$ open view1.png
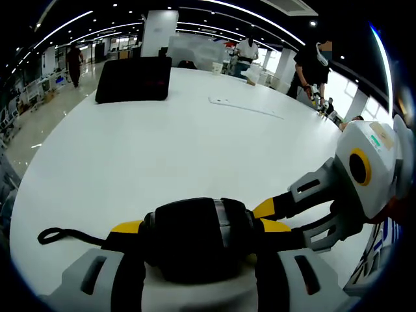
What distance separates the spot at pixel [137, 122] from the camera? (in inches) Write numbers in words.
Ten inches
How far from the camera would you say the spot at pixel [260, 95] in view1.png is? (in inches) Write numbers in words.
Twenty-six inches
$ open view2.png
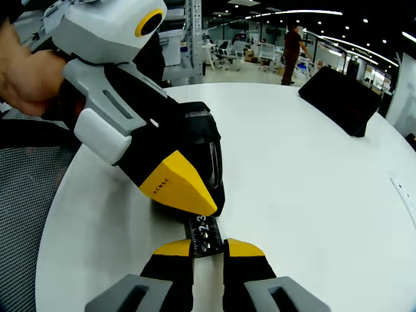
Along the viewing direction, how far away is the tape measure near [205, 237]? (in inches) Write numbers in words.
Five inches
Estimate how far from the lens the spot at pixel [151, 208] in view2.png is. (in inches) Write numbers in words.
Six inches
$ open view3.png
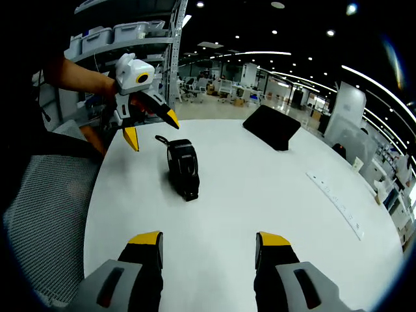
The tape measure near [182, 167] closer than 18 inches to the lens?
Yes
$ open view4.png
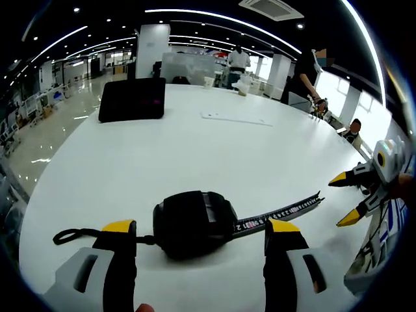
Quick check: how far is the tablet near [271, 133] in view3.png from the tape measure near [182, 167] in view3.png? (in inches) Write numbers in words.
Sixteen inches
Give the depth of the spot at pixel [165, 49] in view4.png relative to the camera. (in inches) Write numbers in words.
One hundred forty inches
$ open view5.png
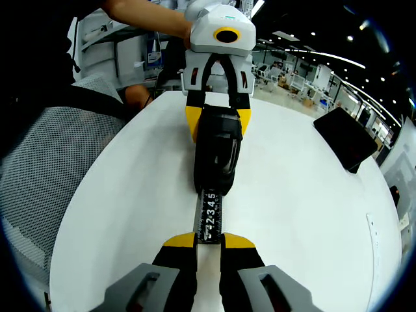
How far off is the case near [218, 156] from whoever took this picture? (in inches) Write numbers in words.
Five inches
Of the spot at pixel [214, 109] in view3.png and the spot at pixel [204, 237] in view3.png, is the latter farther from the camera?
No
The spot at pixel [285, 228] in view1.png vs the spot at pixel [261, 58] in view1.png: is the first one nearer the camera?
Yes
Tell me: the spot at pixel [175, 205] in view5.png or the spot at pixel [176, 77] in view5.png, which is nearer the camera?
The spot at pixel [175, 205] in view5.png
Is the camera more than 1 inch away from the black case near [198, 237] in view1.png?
Yes
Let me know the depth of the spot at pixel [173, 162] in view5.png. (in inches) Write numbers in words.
Eight inches
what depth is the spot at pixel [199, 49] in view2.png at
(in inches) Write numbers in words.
Thirty inches
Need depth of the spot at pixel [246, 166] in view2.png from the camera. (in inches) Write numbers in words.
Eight inches
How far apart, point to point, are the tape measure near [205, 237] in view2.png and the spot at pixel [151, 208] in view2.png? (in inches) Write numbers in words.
Three inches
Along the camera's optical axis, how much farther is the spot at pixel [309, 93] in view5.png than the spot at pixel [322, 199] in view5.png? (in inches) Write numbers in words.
One hundred five inches
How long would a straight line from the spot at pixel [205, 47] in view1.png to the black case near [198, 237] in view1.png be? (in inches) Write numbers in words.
Forty-seven inches
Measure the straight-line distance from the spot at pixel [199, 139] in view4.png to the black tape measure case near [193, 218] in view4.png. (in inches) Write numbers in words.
Eleven inches
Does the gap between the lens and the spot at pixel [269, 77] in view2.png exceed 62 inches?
Yes
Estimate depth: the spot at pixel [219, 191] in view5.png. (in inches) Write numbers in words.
Six inches
